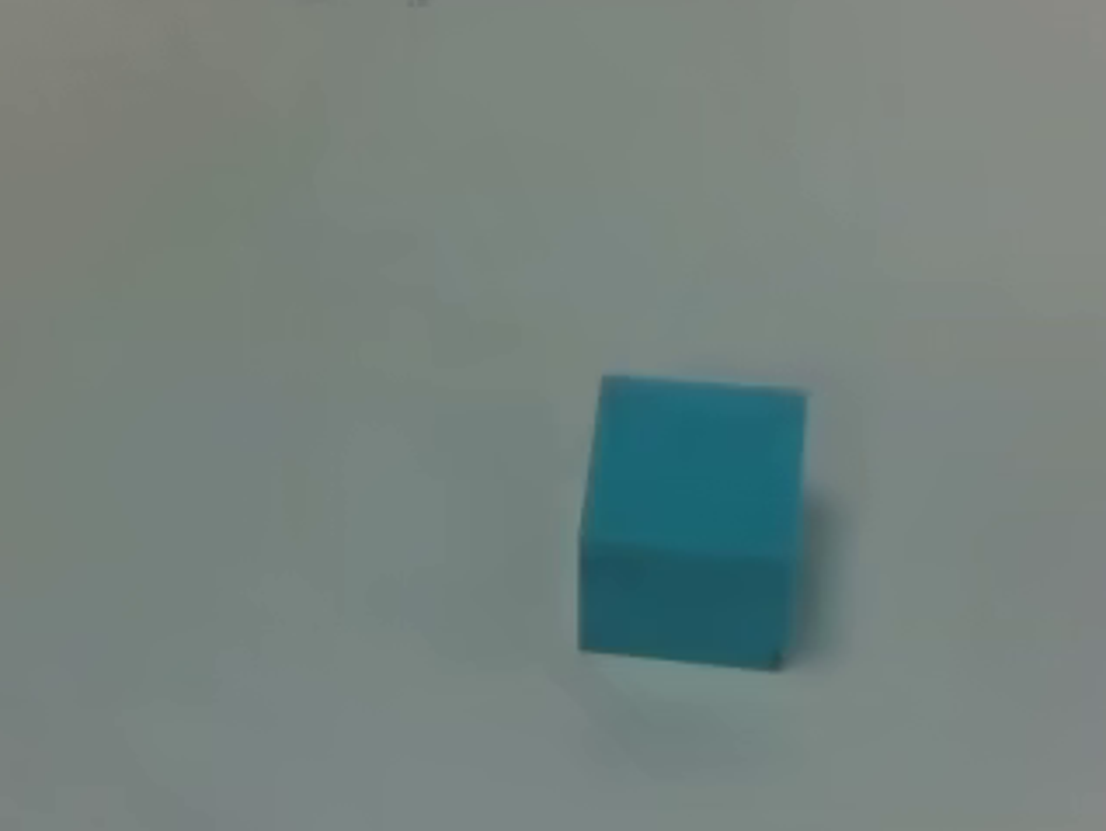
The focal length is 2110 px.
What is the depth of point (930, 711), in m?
0.410
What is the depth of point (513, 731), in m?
0.410
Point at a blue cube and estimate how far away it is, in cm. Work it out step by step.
Position in the image: (693, 516)
Endpoints: (683, 659), (706, 385)
Apparent size = sqrt((706 - 683)**2 + (659 - 385)**2) = 275 px
Real size ~ 5.4 cm
Depth = focal length * real size / apparent size = 2110 * 5.4 / 275 = 41.4 cm
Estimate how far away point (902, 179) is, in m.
0.504
